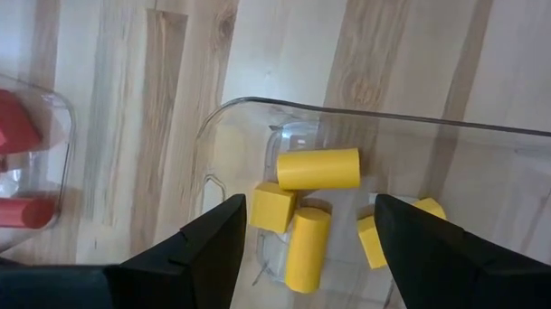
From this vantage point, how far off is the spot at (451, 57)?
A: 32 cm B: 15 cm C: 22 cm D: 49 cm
C
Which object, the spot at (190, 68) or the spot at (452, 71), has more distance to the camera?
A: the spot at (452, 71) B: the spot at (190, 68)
B
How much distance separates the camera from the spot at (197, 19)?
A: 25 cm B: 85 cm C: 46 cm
A
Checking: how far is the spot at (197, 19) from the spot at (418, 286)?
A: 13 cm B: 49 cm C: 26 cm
C
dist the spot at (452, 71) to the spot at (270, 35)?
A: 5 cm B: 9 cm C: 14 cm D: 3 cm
C
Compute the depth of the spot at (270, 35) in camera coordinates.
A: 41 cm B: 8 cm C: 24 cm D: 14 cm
C
